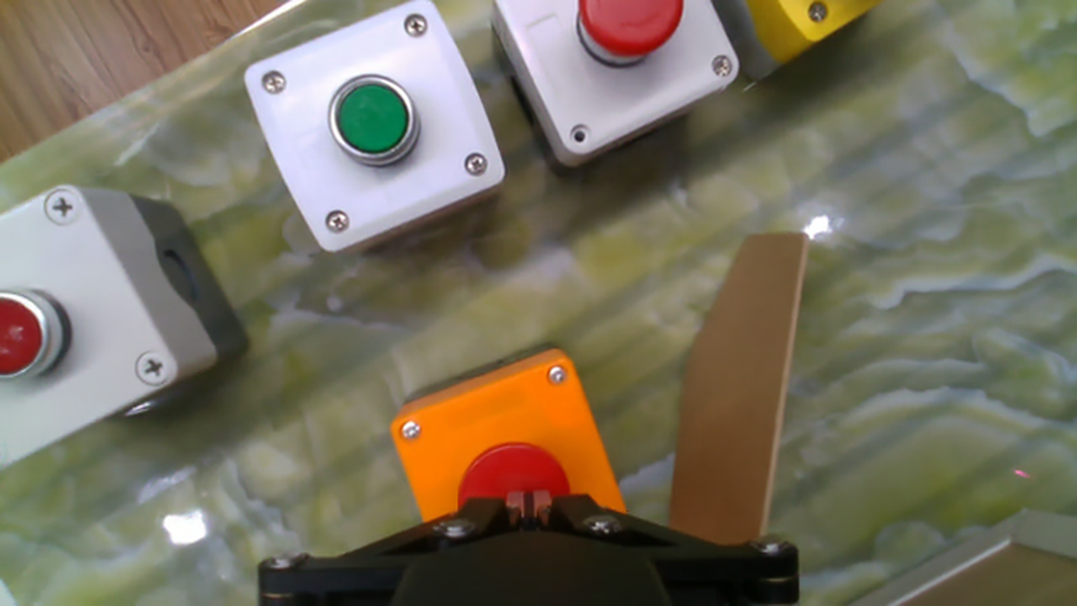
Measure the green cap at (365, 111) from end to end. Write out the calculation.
Physical size ≈ 2.3 cm
Edge pixels: (348, 94), (398, 144)
Apparent size = √((398 − 348)² + (144 − 94)²) = 71 px
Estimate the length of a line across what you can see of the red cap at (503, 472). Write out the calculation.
Physical size ≈ 3.4 cm
Edge pixels: (464, 477), (561, 467)
Apparent size = √((561 − 464)² + (477 − 467)²) = 98 px
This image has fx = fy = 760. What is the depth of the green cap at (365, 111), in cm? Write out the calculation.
Depth = focal length × physical size / apparent size = 760 × 2.3 / 71 = 24.6 cm
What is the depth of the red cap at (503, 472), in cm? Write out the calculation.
Depth = focal length × physical size / apparent size = 760 × 3.4 / 98 = 26.4 cm
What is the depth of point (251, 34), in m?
0.332
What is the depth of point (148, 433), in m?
0.335
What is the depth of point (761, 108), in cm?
34.9
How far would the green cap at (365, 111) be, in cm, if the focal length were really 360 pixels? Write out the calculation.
Depth = focal length × physical size / apparent size = 360 × 2.3 / 71 = 11.7 cm
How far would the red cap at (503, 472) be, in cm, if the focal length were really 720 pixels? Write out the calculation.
Depth = focal length × physical size / apparent size = 720 × 3.4 / 98 = 25.0 cm
